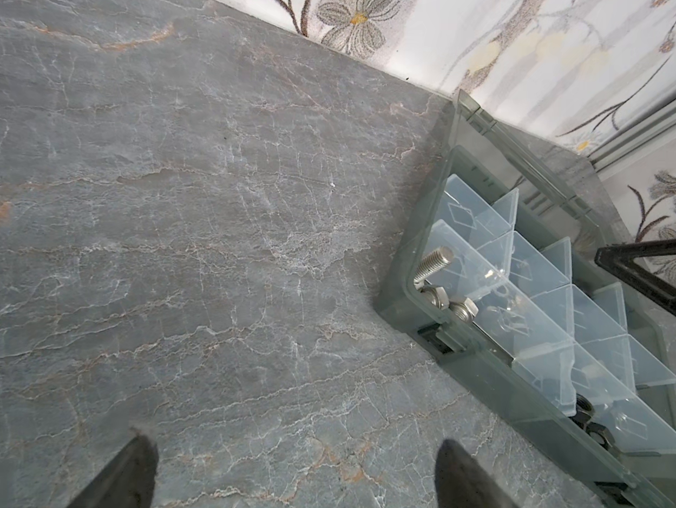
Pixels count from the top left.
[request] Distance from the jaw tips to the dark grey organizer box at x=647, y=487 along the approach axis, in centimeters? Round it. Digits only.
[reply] 10
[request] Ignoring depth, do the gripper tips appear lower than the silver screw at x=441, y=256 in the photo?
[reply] yes
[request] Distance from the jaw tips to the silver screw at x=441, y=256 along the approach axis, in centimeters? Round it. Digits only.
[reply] 18
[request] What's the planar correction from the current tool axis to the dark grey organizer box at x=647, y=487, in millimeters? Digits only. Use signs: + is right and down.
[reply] [259, 180]
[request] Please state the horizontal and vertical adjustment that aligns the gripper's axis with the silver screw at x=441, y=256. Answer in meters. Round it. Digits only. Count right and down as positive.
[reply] [0.11, 0.04]
